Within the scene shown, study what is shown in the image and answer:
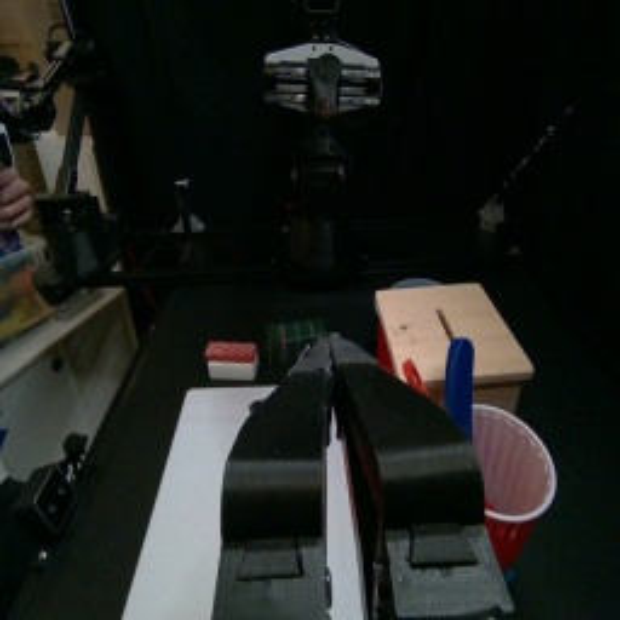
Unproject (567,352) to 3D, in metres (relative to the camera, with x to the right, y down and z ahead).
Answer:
(0.415, 0.050, 0.599)

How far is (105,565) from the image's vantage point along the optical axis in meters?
0.38

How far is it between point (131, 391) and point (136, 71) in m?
0.55

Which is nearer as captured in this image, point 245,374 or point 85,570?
point 85,570

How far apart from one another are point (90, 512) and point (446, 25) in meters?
0.90

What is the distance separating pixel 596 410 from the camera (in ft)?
1.68

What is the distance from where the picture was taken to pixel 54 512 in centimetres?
39.9

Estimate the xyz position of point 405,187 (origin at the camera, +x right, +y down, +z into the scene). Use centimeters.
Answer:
(23.9, -22.5, 92.3)

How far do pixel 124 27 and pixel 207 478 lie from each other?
0.73 meters

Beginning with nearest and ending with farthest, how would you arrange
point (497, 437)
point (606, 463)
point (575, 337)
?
point (497, 437)
point (606, 463)
point (575, 337)

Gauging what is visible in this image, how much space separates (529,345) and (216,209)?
712mm

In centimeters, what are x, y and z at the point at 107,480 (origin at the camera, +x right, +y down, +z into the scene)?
(-24.1, 15.4, 45.3)

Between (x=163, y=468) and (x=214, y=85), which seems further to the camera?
(x=214, y=85)

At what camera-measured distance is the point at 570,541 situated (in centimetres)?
38.8

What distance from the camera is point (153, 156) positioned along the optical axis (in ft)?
2.90

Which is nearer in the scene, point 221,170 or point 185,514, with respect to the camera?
point 185,514

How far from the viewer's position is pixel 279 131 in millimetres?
866

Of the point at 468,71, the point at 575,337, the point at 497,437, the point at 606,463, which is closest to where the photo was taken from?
the point at 497,437

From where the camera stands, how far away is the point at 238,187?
3.016 feet

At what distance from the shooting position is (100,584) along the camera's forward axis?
36.6cm

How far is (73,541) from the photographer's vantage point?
1.312ft

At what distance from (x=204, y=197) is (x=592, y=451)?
2.750 feet

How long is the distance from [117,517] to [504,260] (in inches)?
30.98
